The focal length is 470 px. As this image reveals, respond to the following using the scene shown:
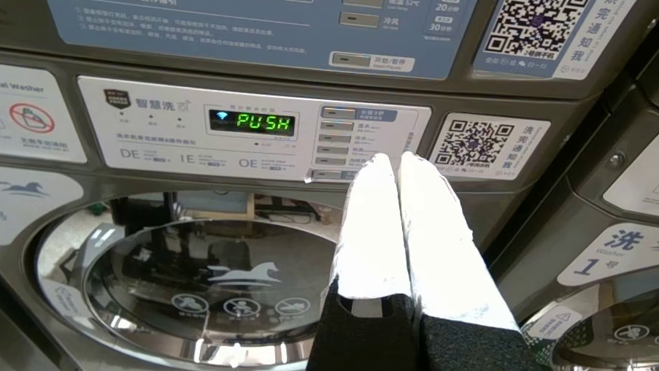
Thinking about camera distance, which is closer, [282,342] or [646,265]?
[646,265]

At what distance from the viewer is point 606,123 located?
0.467m

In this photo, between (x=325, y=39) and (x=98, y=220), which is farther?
(x=98, y=220)

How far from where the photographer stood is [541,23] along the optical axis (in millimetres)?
341

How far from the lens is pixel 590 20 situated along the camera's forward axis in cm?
34.0

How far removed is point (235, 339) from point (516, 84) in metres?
0.605

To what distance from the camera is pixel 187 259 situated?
2.026 ft

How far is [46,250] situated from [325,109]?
401 millimetres

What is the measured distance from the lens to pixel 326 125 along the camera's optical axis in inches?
15.99

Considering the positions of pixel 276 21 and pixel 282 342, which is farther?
pixel 282 342

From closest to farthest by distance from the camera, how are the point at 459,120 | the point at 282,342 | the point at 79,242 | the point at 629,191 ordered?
the point at 459,120, the point at 629,191, the point at 79,242, the point at 282,342

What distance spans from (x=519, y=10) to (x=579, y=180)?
0.258 metres

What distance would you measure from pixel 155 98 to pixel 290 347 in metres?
0.568

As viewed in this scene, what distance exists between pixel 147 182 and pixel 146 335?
40.7 centimetres

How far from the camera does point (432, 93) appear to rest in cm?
38.7

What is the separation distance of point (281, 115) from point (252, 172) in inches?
3.12

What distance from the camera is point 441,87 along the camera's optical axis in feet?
1.244

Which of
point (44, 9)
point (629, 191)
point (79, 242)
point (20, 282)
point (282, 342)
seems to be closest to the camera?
point (44, 9)

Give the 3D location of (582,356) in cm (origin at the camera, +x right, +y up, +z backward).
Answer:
(47.4, -32.0, -86.9)

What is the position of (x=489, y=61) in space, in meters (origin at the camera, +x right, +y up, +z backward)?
(0.124, 0.096, -0.365)

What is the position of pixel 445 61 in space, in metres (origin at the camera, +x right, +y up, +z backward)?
(0.087, 0.093, -0.357)

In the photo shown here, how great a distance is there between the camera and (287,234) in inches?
22.80

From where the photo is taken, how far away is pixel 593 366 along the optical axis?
0.902m
